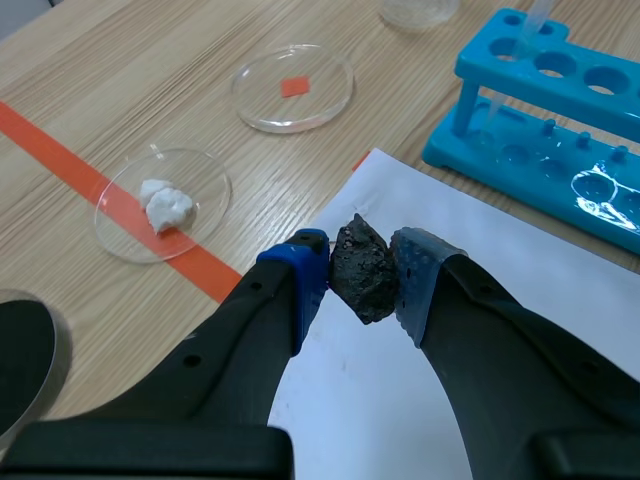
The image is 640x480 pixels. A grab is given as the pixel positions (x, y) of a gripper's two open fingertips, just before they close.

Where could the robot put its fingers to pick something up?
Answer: [[131, 224], [202, 184]]

